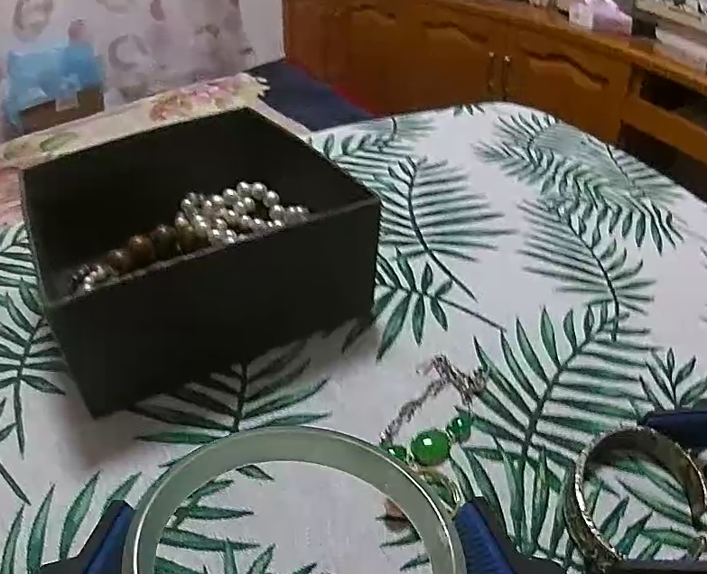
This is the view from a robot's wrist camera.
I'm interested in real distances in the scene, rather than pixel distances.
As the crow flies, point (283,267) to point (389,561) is 10.8 cm.
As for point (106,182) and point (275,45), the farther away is point (275,45).
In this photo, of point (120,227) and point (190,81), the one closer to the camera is point (120,227).
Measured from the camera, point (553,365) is 22.6 cm away.
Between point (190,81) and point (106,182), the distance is 199.1 cm.
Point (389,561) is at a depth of 15.4 cm.
